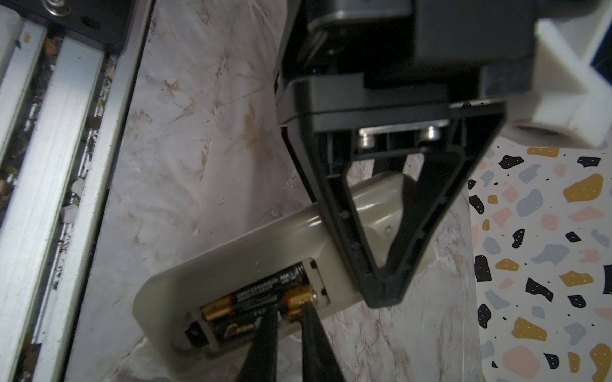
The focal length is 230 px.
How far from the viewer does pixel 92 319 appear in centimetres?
14.3

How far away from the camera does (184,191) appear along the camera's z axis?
0.185 meters

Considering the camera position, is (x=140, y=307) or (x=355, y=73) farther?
(x=140, y=307)

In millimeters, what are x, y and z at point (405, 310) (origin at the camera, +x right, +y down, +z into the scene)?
(152, 171, 376)

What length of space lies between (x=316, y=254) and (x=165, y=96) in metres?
0.176

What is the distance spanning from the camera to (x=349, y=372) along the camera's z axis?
28.4 cm

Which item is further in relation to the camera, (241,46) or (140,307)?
(241,46)

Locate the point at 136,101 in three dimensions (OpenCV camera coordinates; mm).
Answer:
(-130, -64, 170)

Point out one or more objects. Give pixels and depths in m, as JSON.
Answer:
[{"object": "batteries", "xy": [258, 289], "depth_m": 0.096}, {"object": "remote control", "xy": [251, 245], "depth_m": 0.094}, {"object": "desk", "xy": [185, 141], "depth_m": 0.190}]

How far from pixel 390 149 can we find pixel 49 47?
220mm

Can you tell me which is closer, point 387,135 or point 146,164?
point 387,135

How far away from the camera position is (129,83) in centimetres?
16.8

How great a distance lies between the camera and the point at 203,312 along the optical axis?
9.3 cm

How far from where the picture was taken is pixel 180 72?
19.3cm

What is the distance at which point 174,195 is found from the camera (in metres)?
0.180

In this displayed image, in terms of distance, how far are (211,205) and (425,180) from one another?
0.546ft

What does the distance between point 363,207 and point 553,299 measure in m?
0.670

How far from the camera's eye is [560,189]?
53.7 cm
